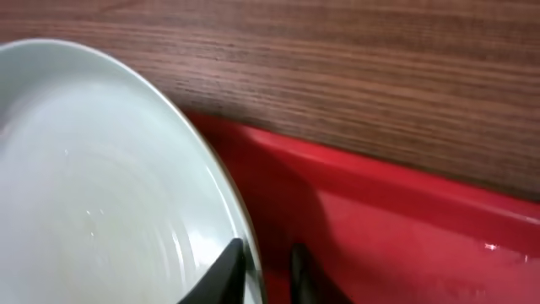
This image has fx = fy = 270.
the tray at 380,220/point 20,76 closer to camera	The tray at 380,220.
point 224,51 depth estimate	12 cm.
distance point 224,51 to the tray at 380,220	9 cm.
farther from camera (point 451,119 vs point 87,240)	Point 87,240.
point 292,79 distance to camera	11 cm.
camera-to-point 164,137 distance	11 cm.
